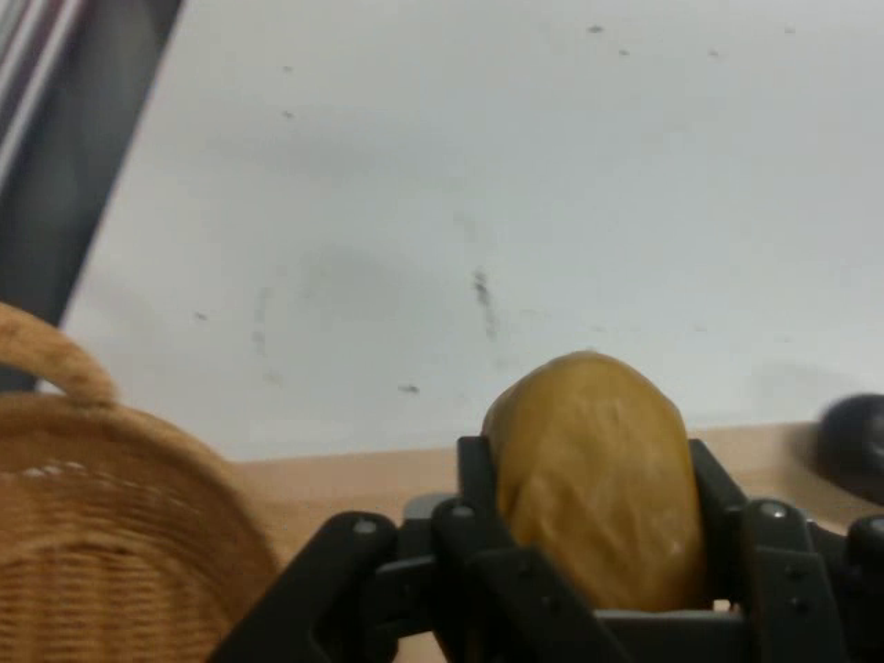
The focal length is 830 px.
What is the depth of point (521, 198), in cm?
45.3
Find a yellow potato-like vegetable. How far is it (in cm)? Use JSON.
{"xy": [597, 489], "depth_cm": 14.9}
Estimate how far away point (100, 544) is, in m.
0.367
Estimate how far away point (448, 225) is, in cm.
45.0
